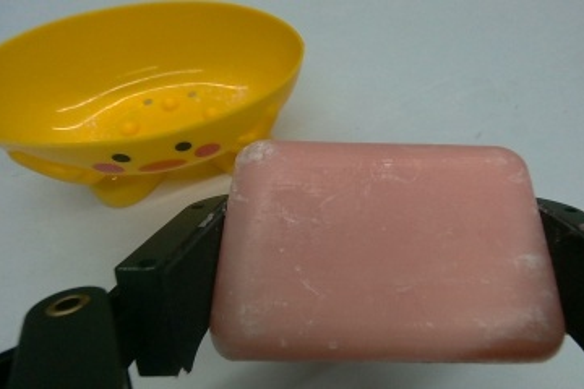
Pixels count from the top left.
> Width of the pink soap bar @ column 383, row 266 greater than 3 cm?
Yes
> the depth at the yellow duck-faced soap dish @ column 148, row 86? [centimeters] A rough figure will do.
17 cm
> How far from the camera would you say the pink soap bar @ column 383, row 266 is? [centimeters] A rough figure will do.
7 cm
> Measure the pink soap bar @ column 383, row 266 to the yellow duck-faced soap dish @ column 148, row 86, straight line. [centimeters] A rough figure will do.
15 cm
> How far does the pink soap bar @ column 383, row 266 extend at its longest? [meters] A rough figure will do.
0.07 m
